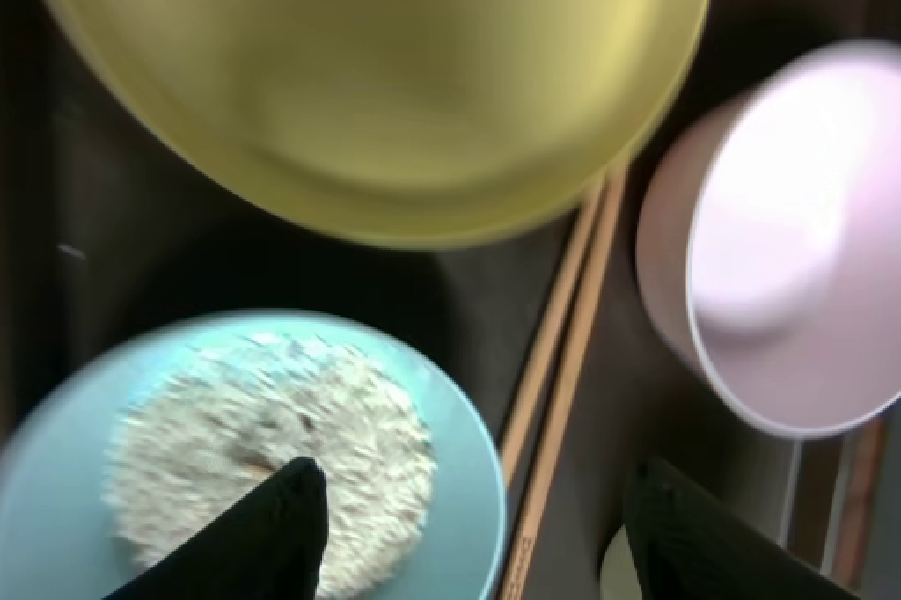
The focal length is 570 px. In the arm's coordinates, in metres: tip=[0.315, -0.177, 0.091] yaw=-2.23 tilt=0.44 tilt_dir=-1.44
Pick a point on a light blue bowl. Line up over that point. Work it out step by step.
Light blue bowl: at (50, 555)
Spot straight below the gripper: (386, 364)
Gap right in the picture ≈ -0.084 m
Gap up in the picture ≈ -0.039 m
Picture right, in the arm's axes = (cos(yaw), sin(yaw)) = (cos(-2.23), sin(-2.23)) = (-0.612, -0.790)
Picture up, in the arm's axes = (-sin(yaw), cos(yaw)) = (0.790, -0.612)
Move = gap right × picture right + gap up × picture up = -0.084 × (-0.612, -0.790) + (-0.039) × (0.790, -0.612) = (0.021, 0.090) m
Target = tip + move = (0.315, -0.177) + (0.021, 0.090) = (0.336, -0.087) m
Length of the move = √(0.021² + 0.090²) = 0.092 m
Lined up before the move (within 0.02 m)? 0.092 ≥ 0.02, so no
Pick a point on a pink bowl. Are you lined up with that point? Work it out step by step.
Pink bowl: at (812, 224)
Spot straight below the gripper: (386, 364)
Gap right in the picture ≈ 0.170 m
Gap up in the picture ≈ 0.039 m
Picture right, in the arm's axes = (cos(yaw), sin(yaw)) = (cos(-2.23), sin(-2.23)) = (-0.612, -0.790)
Picture up, in the arm's axes = (-sin(yaw), cos(yaw)) = (0.790, -0.612)
Move = gap right × picture right + gap up × picture up = 0.170 × (-0.612, -0.790) + 0.039 × (0.790, -0.612) = (-0.073, -0.158) m
Target = tip + move = (0.315, -0.177) + (-0.073, -0.158) = (0.242, -0.335) m
Length of the move = √((-0.073)² + (-0.158)²) = 0.174 m
Lined up (within 0.02 m)? 0.174 ≥ 0.02, so no
